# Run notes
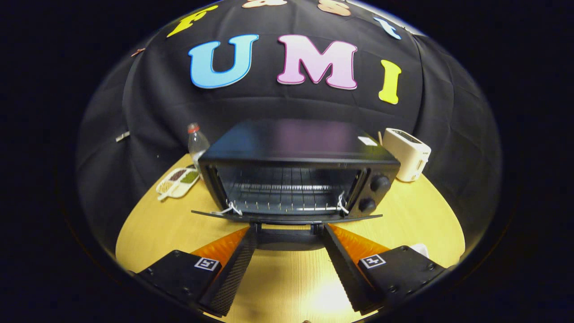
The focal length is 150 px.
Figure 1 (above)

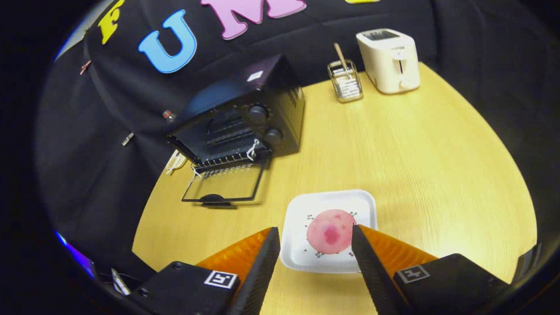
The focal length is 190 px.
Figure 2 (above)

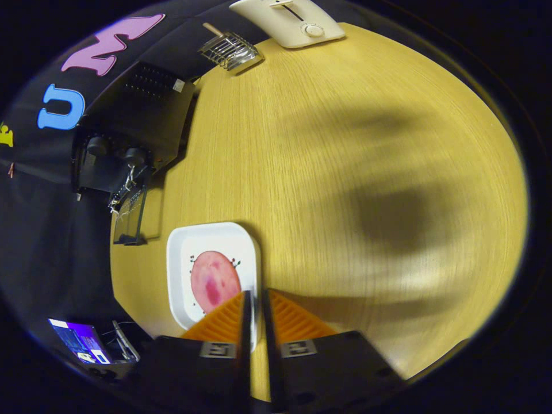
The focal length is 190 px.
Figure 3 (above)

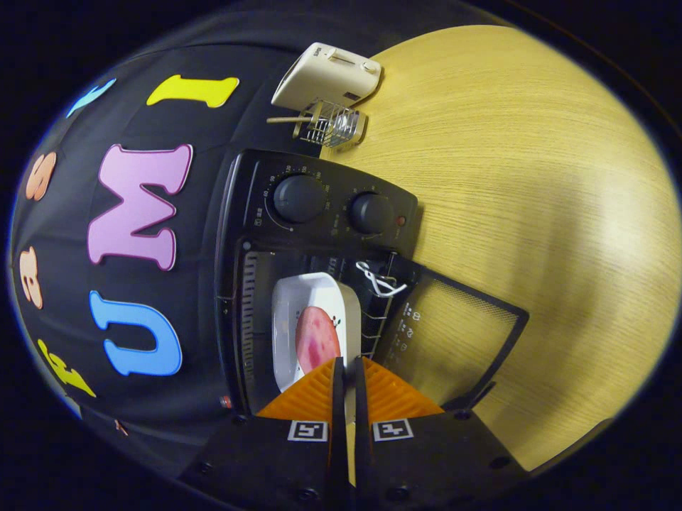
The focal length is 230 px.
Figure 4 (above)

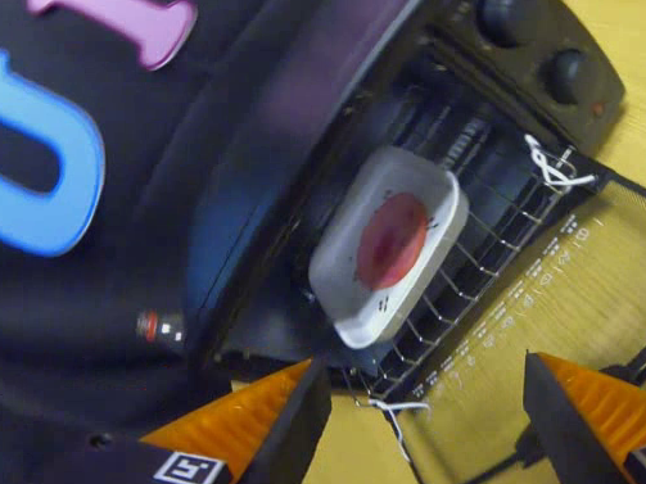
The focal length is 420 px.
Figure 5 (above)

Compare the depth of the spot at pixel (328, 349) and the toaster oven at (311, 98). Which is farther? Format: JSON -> {"result": "spot at pixel (328, 349)"}
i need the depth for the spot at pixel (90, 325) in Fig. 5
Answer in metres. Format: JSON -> {"result_m": 0.713}
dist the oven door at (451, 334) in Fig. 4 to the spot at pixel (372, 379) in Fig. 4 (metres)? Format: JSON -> {"result_m": 0.129}
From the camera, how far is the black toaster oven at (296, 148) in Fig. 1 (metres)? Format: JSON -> {"result_m": 0.224}
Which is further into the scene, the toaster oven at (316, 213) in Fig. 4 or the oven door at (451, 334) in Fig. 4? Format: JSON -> {"result": "oven door"}
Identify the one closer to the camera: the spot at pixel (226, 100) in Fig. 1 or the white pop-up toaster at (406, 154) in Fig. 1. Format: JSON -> {"result": "white pop-up toaster at (406, 154) in Fig. 1"}
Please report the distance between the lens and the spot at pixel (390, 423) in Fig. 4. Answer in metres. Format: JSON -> {"result_m": 0.059}
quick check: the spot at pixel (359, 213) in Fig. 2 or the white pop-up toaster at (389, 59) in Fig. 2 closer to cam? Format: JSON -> {"result": "spot at pixel (359, 213) in Fig. 2"}
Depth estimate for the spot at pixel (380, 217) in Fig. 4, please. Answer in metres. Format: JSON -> {"result_m": 0.178}
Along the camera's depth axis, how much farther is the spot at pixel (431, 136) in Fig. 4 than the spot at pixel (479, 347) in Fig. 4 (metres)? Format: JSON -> {"result_m": 0.055}
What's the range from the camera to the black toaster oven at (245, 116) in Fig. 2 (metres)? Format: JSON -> {"result_m": 0.363}
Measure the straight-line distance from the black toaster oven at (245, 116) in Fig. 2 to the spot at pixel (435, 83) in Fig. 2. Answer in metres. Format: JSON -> {"result_m": 0.502}
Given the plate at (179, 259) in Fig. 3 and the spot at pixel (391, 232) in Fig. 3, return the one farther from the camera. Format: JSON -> {"result": "plate at (179, 259) in Fig. 3"}
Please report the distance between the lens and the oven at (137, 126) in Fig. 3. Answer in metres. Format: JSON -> {"result_m": 0.187}
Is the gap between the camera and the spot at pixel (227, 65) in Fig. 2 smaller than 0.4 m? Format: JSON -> {"result": false}
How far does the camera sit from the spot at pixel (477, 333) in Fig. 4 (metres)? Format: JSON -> {"result_m": 0.174}
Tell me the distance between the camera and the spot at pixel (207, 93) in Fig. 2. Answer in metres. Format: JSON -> {"result_m": 0.473}
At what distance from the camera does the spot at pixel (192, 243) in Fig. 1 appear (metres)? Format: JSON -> {"result_m": 0.234}
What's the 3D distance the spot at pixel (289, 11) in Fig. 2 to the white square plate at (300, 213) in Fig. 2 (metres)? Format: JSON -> {"result_m": 0.743}
